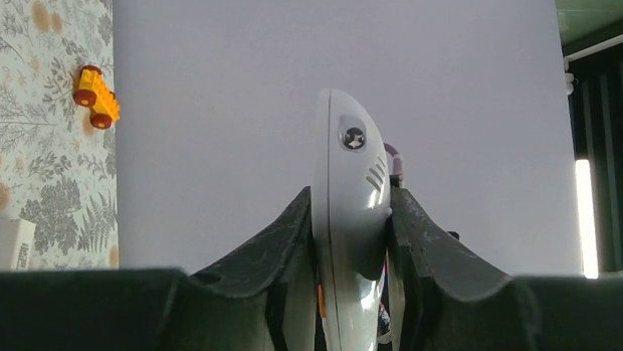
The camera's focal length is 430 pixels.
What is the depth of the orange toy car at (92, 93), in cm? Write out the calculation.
Actual size ≈ 10.0 cm
Edges: (80, 72), (111, 126)
Apparent size = √((111 - 80)² + (126 - 72)²) = 62 px
Depth = focal length · actual size / apparent size = 430 · 10.0 / 62 = 69.4 cm
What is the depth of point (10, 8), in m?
0.489
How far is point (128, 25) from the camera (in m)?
0.829
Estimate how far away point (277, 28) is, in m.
0.880
